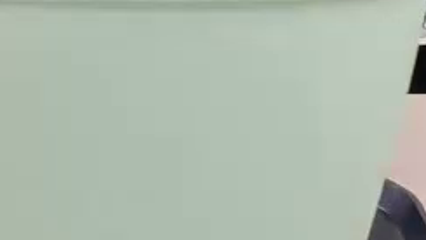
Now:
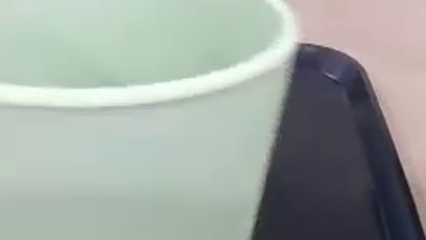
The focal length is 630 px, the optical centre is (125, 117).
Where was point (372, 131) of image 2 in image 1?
out of view
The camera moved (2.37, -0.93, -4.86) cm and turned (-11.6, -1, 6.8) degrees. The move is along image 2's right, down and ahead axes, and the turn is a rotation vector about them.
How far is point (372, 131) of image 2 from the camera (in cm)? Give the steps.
In image 1: out of view, so can't triangulate
Depth ≈ 33.6 cm
